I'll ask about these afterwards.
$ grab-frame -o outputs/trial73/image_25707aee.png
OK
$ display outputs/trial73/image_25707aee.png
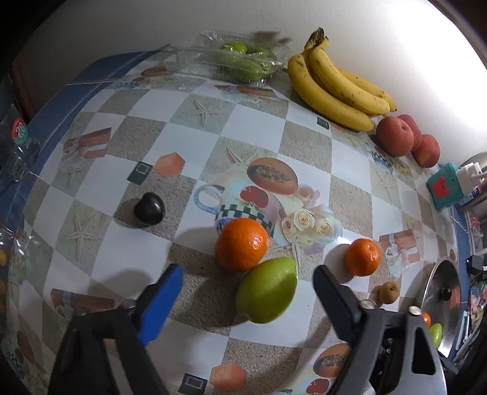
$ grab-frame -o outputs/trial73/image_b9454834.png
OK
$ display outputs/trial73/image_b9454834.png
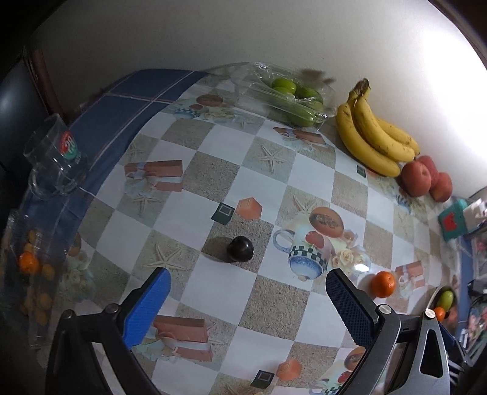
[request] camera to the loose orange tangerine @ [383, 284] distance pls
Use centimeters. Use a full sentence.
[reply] The loose orange tangerine @ [383, 284] is at a depth of 17.8 cm.
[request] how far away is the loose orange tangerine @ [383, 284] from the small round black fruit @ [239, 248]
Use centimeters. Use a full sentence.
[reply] The Euclidean distance from the small round black fruit @ [239, 248] to the loose orange tangerine @ [383, 284] measures 18.7 cm.
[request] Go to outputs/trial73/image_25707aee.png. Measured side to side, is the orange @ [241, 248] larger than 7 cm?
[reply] no
